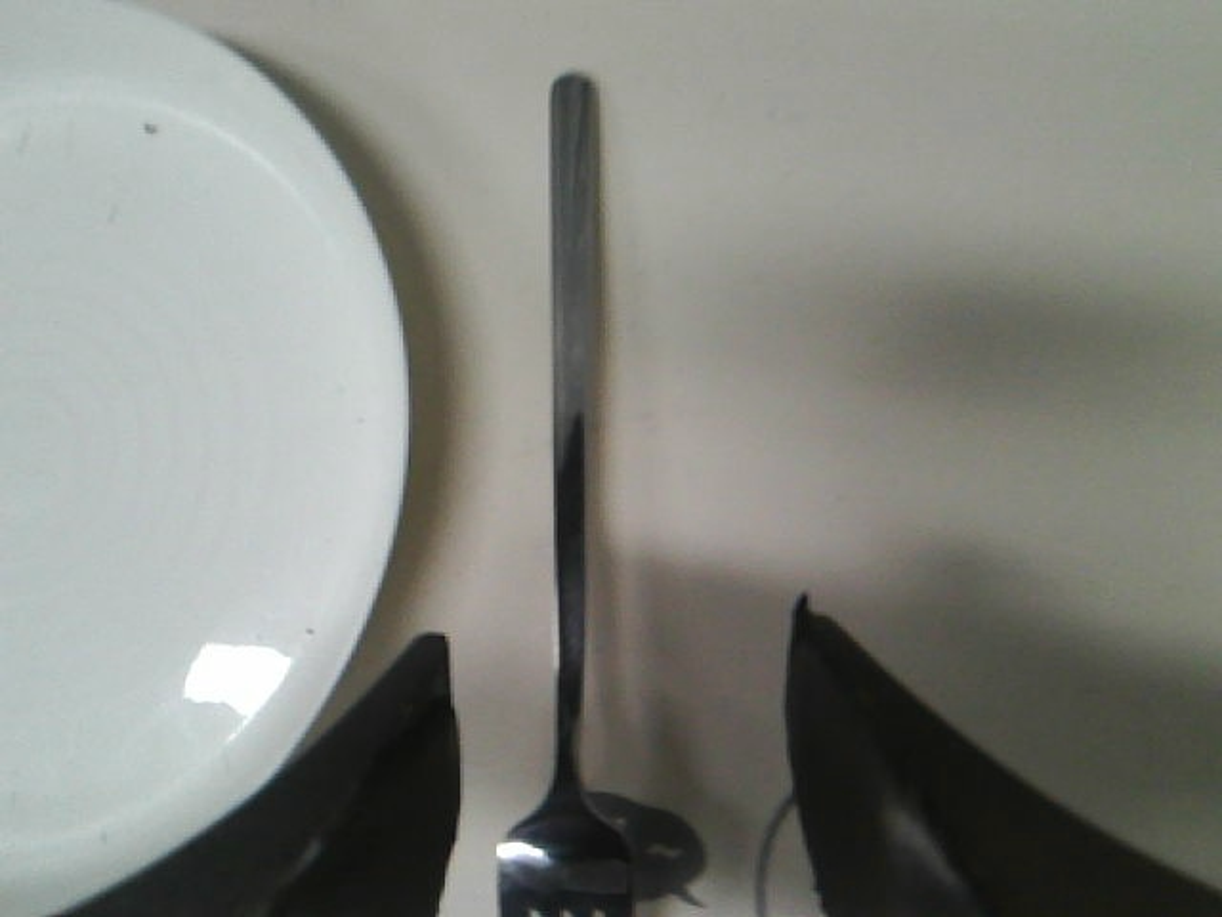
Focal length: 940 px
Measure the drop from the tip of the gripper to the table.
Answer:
6 centimeters
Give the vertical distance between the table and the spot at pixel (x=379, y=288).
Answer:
2 centimeters
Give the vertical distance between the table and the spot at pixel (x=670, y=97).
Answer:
0 centimeters
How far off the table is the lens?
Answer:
18 centimeters
